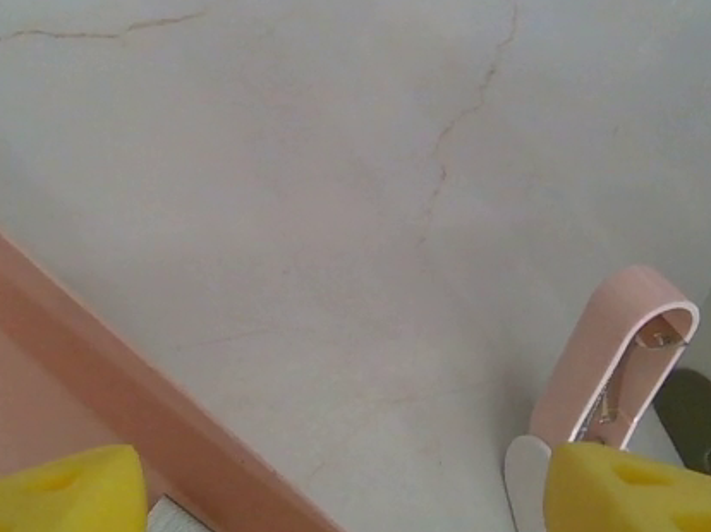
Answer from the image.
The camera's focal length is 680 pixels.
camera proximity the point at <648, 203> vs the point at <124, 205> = the point at <124, 205>
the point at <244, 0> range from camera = 0.252 m
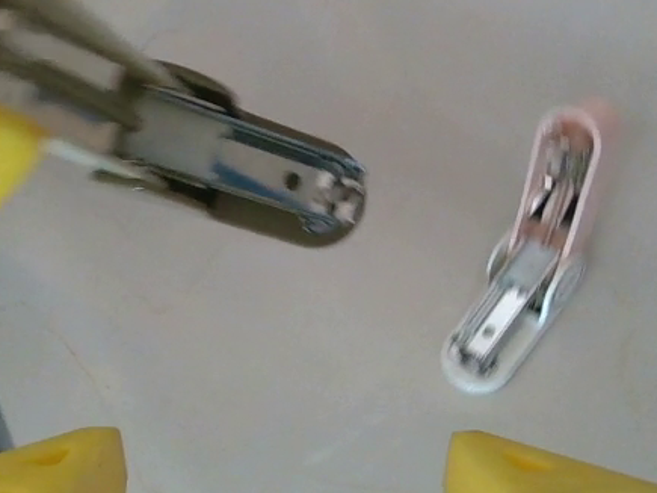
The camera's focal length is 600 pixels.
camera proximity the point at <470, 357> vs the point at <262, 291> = the point at <470, 357>
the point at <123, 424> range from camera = 0.289 m
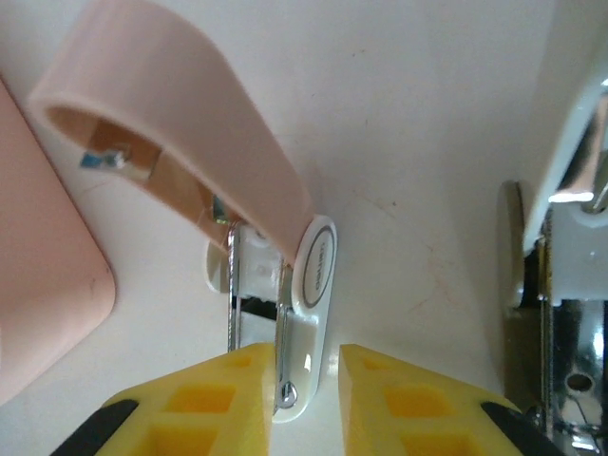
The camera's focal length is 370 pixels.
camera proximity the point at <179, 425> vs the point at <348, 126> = the point at <179, 425>
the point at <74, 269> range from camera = 0.126 m
